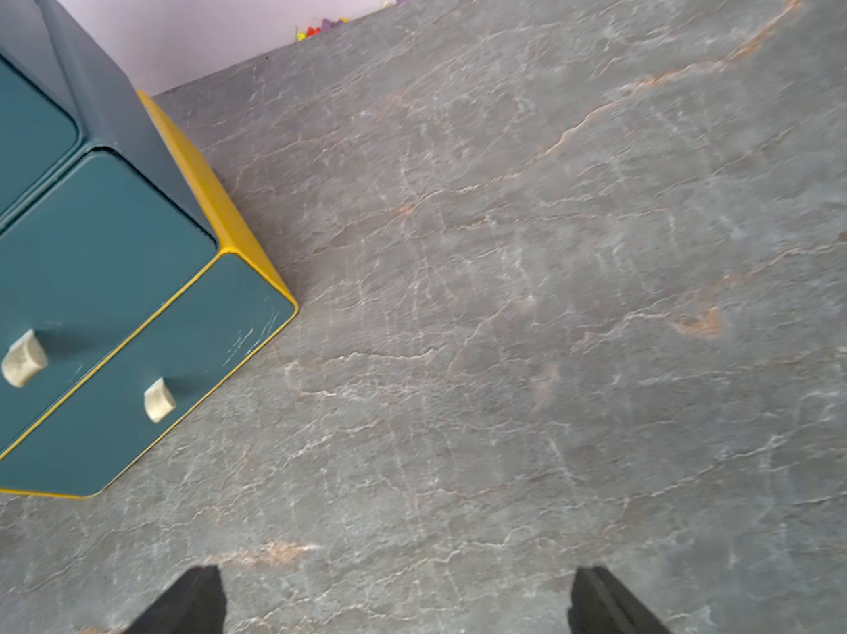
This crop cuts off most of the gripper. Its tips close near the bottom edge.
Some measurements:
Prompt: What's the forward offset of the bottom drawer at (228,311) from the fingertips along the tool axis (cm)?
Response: 18 centimetres

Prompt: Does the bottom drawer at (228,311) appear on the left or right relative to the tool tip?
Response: left

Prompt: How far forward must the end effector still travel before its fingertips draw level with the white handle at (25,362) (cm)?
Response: 11 centimetres

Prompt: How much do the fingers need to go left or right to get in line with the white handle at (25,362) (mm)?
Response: 158 millimetres to the left

